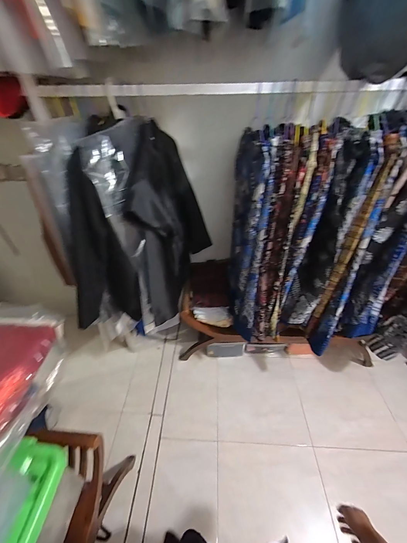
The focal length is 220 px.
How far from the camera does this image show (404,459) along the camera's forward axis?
1.02m

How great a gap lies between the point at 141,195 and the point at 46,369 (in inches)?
20.57

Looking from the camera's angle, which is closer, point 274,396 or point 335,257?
point 335,257

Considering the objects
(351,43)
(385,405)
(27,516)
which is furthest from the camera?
(385,405)

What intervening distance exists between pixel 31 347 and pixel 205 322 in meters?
0.85

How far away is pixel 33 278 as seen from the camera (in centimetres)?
153.9

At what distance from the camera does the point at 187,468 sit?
1.08m

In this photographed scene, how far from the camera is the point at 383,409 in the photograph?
122.6 centimetres

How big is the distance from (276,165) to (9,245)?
1.63 metres

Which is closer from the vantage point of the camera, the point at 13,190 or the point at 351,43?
the point at 351,43

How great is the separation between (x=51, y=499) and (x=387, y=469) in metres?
1.38

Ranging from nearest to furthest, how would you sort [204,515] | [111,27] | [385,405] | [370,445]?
[111,27] < [204,515] < [370,445] < [385,405]

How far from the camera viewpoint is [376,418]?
1202 mm

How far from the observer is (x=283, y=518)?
36.54 inches

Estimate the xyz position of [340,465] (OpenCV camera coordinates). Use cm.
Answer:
(68.3, 97.3, 111.2)

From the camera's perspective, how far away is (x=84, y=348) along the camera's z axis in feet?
4.61

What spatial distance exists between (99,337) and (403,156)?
1675 mm

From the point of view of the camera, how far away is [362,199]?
704 millimetres

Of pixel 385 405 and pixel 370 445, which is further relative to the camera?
pixel 385 405

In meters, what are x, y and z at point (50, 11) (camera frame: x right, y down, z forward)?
(-0.286, -0.485, 0.414)

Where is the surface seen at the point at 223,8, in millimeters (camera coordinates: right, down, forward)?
(41, -549, 463)

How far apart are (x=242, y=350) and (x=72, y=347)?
3.569ft

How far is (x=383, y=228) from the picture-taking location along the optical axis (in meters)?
0.76
